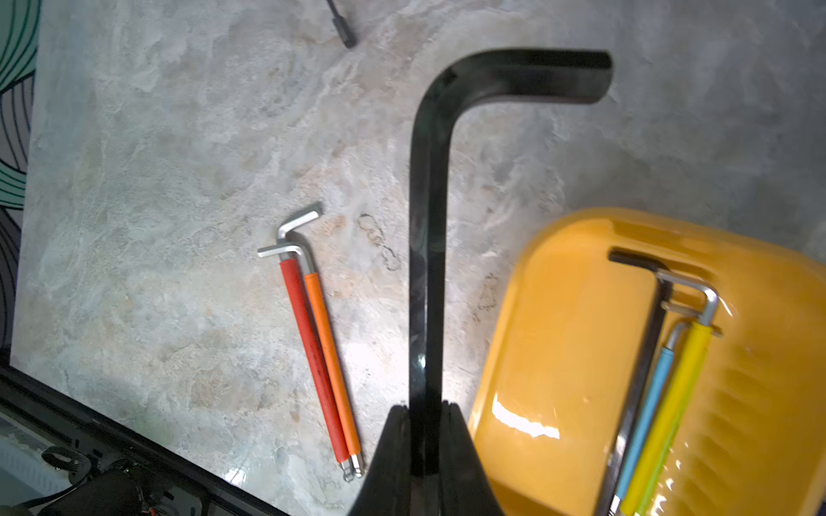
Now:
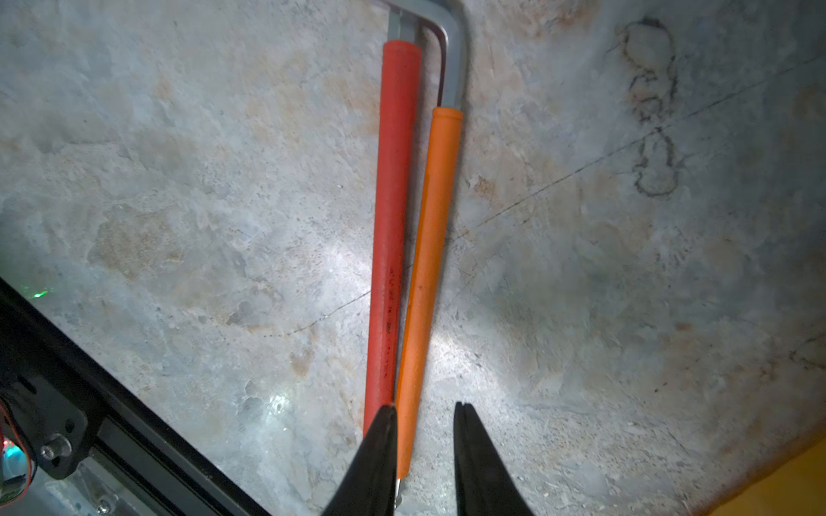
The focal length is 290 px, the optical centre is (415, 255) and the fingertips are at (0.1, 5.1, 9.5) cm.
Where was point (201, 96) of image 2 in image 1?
[223, 307]
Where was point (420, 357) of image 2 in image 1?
[339, 382]
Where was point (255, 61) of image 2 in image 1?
[240, 285]
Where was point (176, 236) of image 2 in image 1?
[225, 375]
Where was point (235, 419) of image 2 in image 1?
[274, 466]
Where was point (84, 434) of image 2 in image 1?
[201, 514]
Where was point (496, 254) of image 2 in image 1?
[353, 319]
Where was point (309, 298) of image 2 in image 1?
[289, 377]
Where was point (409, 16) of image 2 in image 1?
[284, 252]
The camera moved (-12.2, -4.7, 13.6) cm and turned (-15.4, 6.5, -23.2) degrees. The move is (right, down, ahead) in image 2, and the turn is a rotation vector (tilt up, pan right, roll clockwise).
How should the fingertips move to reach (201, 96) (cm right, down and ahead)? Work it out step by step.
In image 1: (223, 307)
Lens distortion: small, but non-square pixels can throw off triangulation
Depth ≈ 12.9 cm
Right of the camera ≈ -9.5 cm
Down from the camera ≈ -6.6 cm
From the fingertips = (right, down, depth) - fingertips = (-9.5, -6.6, 12.9) - (0.1, 5.1, 9.5) = (-9.6, -11.7, 3.4) cm
Between the fingers? no
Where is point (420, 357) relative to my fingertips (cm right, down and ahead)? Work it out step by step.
In image 1: (339, 382)
Lens distortion: small
Corrected for the turn = (339, 382) rotated by (15.4, -6.5, 23.2) degrees = (281, 258)
Disparity in x = 281 - 420 = -139 px
Pixels from centre = 281 - 415 = -134 px
Depth = (focal length · move right - pixels from centre · move ahead) / disparity = (290 · (-12.2) - (-134) · 13.6) / (-139) = (-3538 - (-1822.4)) / (-139) = -1715.6 / (-139) = 12.3 cm
Right of the camera ≈ 0.2 cm
Down from the camera ≈ 4.1 cm
From the fingertips = (right, down, depth) - fingertips = (0.2, 4.1, 12.3) - (0.1, 5.1, 9.5) = (0.1, -1.0, 2.8) cm
Between the fingers? no
